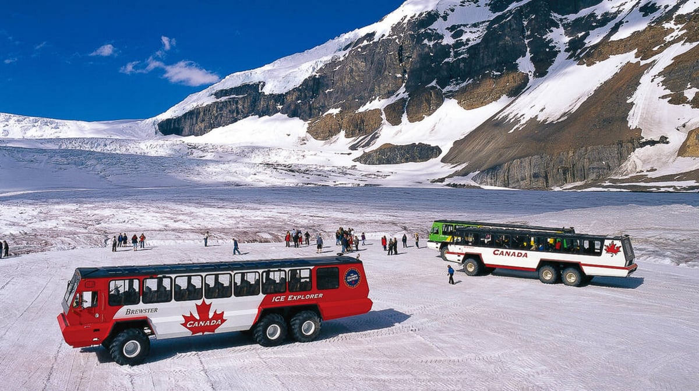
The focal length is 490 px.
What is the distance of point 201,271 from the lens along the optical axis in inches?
553

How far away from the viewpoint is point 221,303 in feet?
46.6

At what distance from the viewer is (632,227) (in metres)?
45.7

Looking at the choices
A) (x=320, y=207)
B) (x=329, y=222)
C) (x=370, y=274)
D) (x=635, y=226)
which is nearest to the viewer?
(x=370, y=274)

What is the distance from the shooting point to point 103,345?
13.6 m

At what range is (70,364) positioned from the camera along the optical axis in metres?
13.4

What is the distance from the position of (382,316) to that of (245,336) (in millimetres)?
5473

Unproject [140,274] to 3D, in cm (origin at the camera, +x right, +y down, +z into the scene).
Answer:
(-575, 218, 1346)

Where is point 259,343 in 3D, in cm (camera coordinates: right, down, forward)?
(-273, 449, 1484)

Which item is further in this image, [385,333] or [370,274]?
[370,274]

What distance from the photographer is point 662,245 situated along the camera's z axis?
3725 cm

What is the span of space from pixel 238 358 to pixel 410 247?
29817 mm

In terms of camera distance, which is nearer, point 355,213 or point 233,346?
point 233,346

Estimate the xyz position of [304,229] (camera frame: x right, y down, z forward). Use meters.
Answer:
(-4.63, 3.57, 50.75)

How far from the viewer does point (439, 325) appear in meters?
17.4

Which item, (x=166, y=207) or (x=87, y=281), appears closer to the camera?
(x=87, y=281)

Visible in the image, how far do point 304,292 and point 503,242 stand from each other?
1577cm

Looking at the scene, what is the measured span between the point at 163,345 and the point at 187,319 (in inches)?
87.7

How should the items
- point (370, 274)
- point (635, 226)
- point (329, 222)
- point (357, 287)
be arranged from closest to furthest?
point (357, 287) < point (370, 274) < point (635, 226) < point (329, 222)

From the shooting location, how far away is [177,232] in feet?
156

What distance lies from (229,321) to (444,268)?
19632mm

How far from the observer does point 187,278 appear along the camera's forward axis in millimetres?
13852

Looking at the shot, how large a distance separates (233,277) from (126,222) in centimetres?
4378
